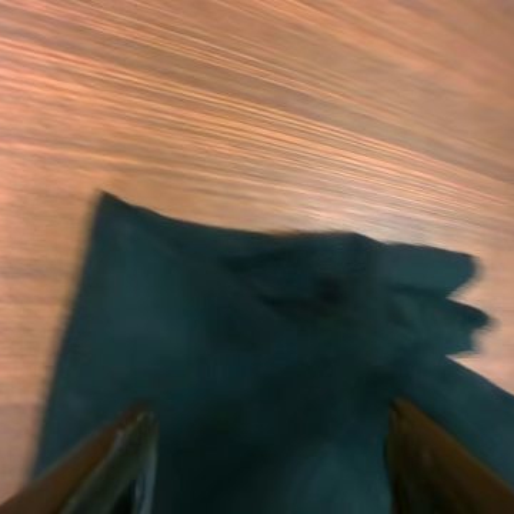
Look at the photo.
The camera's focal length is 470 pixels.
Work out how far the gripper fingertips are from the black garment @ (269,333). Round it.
Roughly 6 inches.

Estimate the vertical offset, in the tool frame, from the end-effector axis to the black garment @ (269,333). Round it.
3 inches down.

